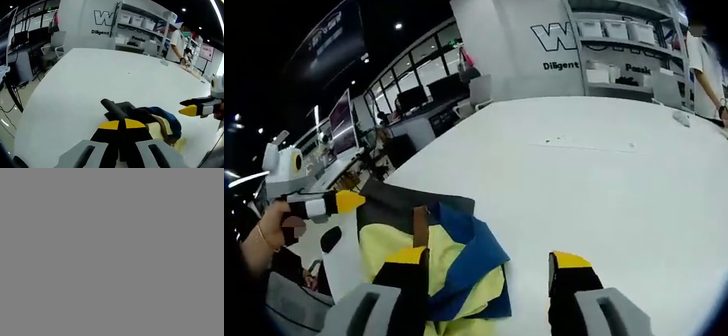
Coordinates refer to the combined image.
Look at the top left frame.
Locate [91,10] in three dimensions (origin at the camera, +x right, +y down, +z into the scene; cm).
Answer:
(-65.8, -208.8, 173.4)

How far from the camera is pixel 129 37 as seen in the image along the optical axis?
2.430 meters

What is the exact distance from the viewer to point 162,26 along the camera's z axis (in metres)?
2.263

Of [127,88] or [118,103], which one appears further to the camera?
[127,88]

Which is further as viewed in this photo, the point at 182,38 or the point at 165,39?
the point at 165,39

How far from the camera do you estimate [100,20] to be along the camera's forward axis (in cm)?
199.5

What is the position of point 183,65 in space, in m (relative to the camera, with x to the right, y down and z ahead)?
(1.423, -0.358, 1.246)

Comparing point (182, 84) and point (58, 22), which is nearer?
point (182, 84)

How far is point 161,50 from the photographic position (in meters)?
2.162

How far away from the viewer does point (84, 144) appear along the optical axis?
0.054 metres

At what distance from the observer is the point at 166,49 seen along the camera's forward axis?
2753 millimetres

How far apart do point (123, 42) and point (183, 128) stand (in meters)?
2.131

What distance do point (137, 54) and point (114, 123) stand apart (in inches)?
40.80

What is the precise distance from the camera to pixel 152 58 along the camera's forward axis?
3.349ft

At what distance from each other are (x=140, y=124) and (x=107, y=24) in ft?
8.890

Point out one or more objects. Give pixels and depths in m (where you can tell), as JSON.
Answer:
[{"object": "white table", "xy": [110, 77], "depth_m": 0.436}, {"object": "long light strip", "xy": [217, 12]}, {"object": "shelves", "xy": [144, 26], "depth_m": 1.729}]

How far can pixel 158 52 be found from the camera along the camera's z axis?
2.223m

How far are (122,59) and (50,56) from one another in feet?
5.385
